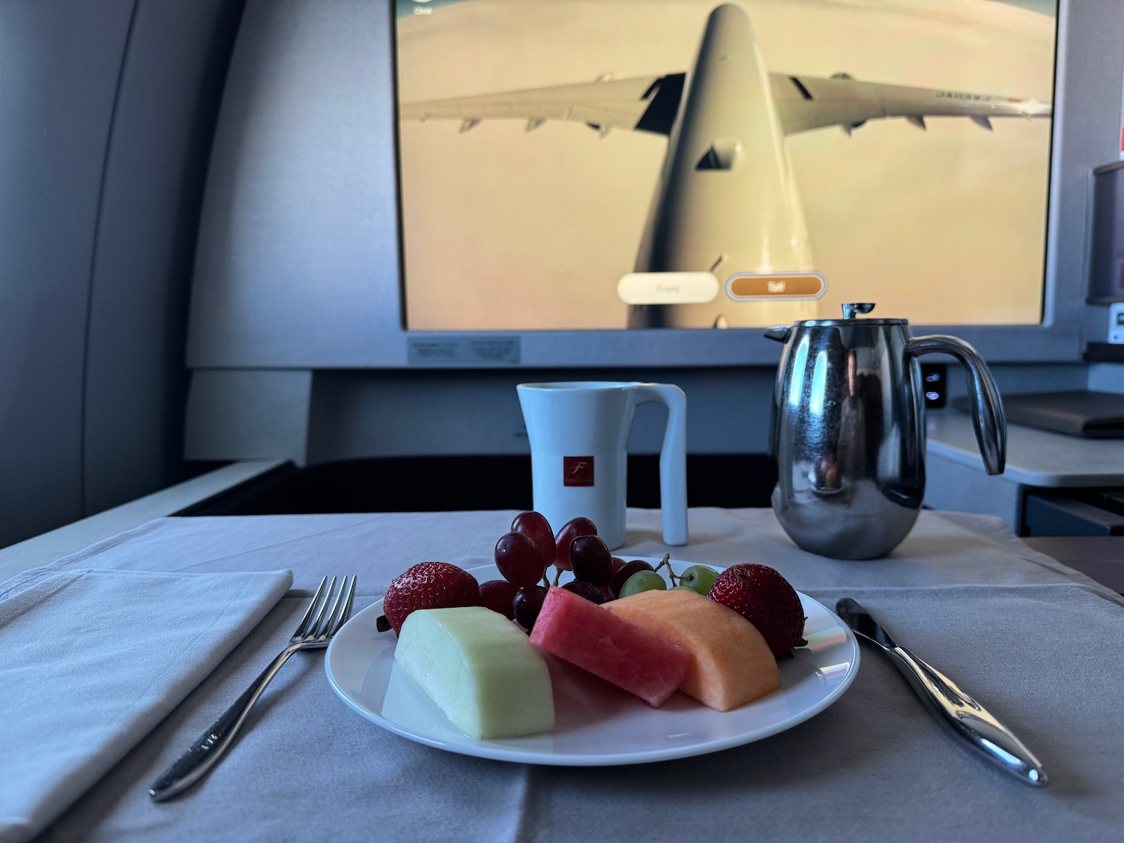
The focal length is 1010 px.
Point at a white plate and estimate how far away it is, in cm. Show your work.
Location: (593, 701)
Endpoints: (333, 687), (832, 701)
Size in the image = √((832 - 333)² + (701 - 687)²) = 499 px
Physical size ≈ 18.6 cm
Distance = focal length · physical size / size in the image = 1010 · 18.6 / 499 = 37.6 cm
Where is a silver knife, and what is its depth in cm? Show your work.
Location: (950, 701)
Endpoints: (835, 604), (1044, 786)
Size in the image = √((1044 - 835)² + (786 - 604)²) = 277 px
Physical size ≈ 10.4 cm
Distance = focal length · physical size / size in the image = 1010 · 10.4 / 277 = 37.9 cm
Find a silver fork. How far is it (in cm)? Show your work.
Location: (240, 707)
Endpoints: (157, 802), (353, 577)
Size in the image = √((353 - 157)² + (802 - 577)²) = 298 px
Physical size ≈ 11.4 cm
Distance = focal length · physical size / size in the image = 1010 · 11.4 / 298 = 38.6 cm
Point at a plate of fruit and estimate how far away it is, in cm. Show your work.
Location: (590, 652)
Endpoints: (330, 652), (856, 656)
Size in the image = √((856 - 330)² + (656 - 652)²) = 526 px
Physical size ≈ 20.2 cm
Distance = focal length · physical size / size in the image = 1010 · 20.2 / 526 = 38.8 cm
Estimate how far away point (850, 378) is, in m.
0.596
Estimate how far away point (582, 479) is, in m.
0.641
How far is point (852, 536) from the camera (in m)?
0.606
